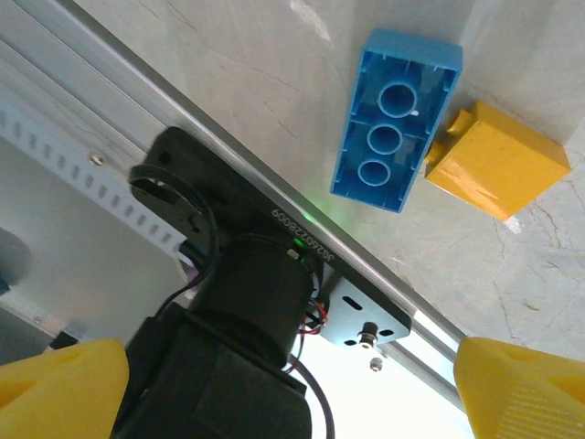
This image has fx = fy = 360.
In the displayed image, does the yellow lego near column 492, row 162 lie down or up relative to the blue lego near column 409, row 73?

down

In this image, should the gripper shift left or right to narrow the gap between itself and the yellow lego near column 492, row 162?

right

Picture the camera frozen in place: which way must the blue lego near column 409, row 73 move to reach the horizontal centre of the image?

left

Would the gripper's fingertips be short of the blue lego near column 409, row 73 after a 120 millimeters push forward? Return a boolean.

False

